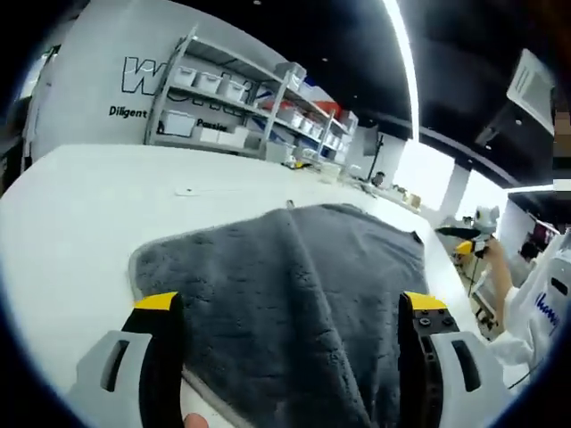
distance pixel 334,145 to pixel 225,124 (metres)	2.5
pixel 334,145 camera range (metres)	4.1
estimated depth of pixel 400,270 (metres)	0.3
pixel 261,65 depth estimate (metres)	2.4
camera depth of pixel 404,97 (metres)	2.9
pixel 408,192 depth from viewpoint (metres)	3.6
closer one (pixel 209,297, pixel 225,124)	pixel 209,297
